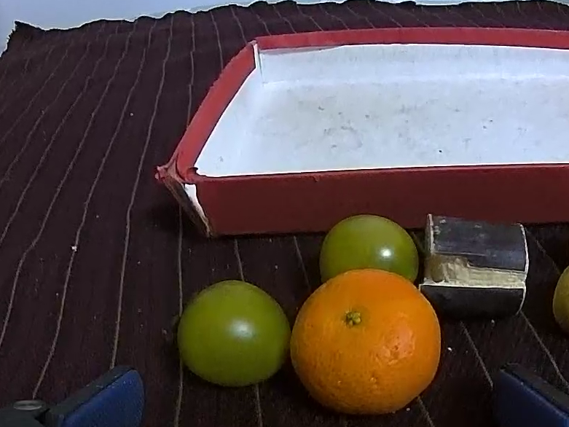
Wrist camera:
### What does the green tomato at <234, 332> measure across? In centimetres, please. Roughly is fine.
3 cm

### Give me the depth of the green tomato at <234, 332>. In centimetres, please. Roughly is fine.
15 cm

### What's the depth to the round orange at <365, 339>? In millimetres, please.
140 mm

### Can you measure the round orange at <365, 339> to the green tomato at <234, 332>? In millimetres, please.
39 mm

